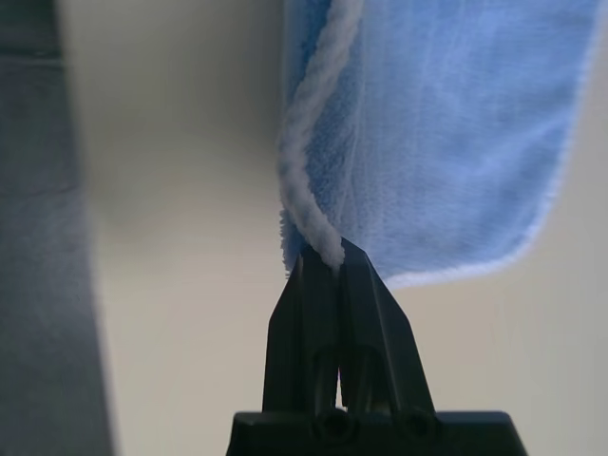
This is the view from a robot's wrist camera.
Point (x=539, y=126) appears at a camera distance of 19 centimeters.
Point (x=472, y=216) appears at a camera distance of 20 centimeters.
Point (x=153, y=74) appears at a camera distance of 15 centimeters.
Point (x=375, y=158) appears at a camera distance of 18 centimeters.
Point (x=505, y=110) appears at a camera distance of 18 centimeters.
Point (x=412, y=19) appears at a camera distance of 17 centimeters.
